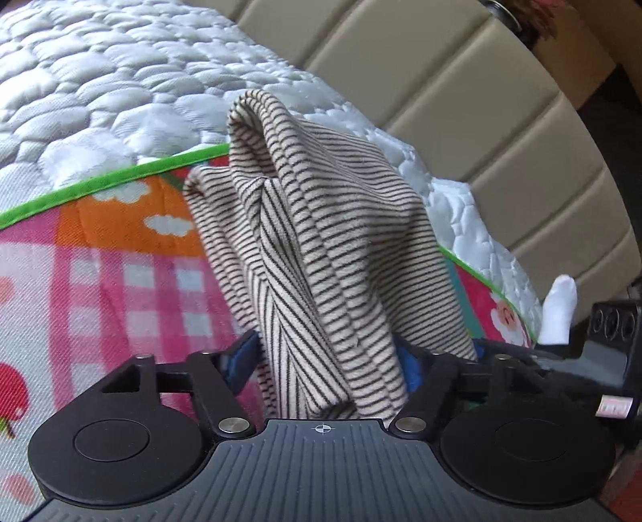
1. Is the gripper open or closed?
The gripper is open, with its two fingers spread apart.
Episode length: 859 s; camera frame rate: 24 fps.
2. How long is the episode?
859 s
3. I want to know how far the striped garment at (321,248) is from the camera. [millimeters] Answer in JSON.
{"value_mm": 110}
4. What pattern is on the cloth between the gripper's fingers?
It has narrow dark and light stripes.
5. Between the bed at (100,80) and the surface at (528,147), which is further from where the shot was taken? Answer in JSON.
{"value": "surface at (528,147)"}
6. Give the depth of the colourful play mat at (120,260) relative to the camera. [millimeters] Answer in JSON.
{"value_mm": 131}
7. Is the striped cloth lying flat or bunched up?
Bunched up
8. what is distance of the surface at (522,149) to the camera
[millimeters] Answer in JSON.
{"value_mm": 433}
